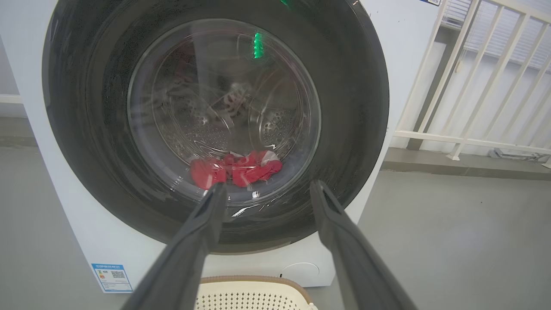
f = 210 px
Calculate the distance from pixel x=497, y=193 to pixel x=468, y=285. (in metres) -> 1.006 metres
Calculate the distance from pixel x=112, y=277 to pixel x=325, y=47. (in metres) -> 0.620 metres
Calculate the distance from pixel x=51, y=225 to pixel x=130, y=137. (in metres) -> 0.677 metres
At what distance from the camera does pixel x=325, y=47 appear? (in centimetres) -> 26.2 centimetres
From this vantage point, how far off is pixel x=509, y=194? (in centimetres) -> 127.1 centimetres
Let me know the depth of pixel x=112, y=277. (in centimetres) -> 45.5 centimetres
